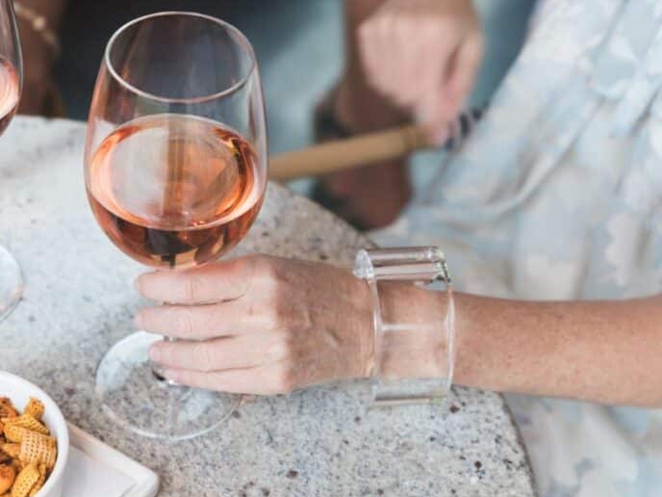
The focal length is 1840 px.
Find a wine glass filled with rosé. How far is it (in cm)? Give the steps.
Pixel: (172, 184)
Opposite edges: (155, 435), (184, 15)
Span in pixels = sqrt((184 - 155)^2 + (435 - 15)^2) = 421 px
Real span: about 19.0 cm
Depth = focal length * real span / span in pixels = 1840 * 19.0 / 421 = 83.0 cm
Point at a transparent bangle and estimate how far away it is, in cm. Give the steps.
Pixel: (409, 324)
Opposite edges: (403, 248), (415, 401)
Span in pixels = sqrt((415 - 403)^2 + (401 - 248)^2) = 153 px
Real span: about 7.6 cm
Depth = focal length * real span / span in pixels = 1840 * 7.6 / 153 = 91.4 cm
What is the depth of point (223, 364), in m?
0.90
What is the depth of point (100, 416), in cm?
90.0
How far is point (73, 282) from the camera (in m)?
0.97
